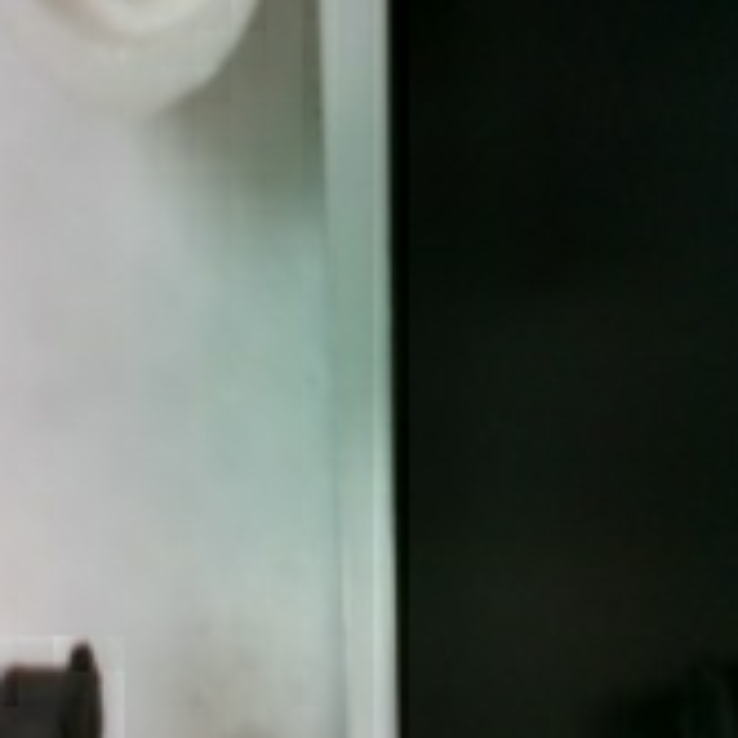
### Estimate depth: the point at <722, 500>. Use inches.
4.8 in

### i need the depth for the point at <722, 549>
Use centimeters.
12.5 cm

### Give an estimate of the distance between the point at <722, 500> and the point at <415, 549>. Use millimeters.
53 mm

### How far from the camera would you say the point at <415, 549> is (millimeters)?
118 mm

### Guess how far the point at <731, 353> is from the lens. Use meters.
0.117 m

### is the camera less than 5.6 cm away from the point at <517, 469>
no

